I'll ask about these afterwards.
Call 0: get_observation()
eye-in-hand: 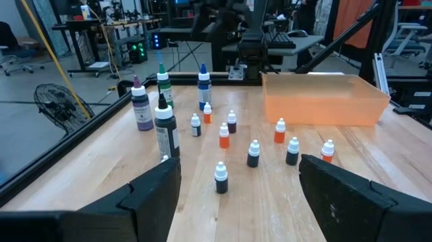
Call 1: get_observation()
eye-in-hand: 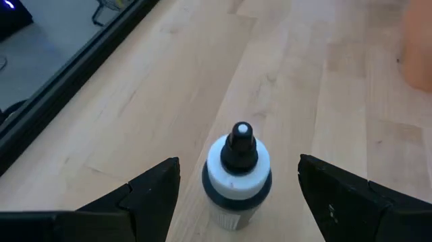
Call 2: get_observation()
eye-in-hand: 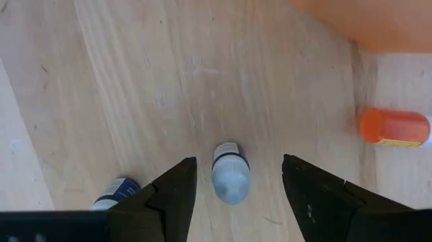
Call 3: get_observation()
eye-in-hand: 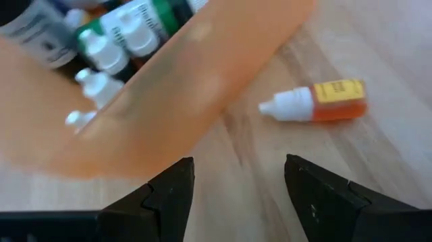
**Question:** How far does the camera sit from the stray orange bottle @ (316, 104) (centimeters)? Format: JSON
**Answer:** {"answer_cm": 10.2}

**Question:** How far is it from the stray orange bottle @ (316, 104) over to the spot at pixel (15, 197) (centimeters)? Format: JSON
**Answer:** {"answer_cm": 19.4}

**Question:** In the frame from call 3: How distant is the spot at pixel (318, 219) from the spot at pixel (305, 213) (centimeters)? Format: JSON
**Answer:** {"answer_cm": 0.9}

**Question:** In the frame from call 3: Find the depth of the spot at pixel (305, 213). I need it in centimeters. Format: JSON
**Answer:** {"answer_cm": 8.5}

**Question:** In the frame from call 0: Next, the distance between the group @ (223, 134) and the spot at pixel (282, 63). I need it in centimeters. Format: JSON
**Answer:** {"answer_cm": 69.7}

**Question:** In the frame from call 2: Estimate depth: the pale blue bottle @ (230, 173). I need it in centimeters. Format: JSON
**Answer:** {"answer_cm": 9.9}

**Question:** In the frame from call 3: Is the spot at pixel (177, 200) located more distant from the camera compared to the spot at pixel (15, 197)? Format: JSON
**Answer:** {"answer": false}

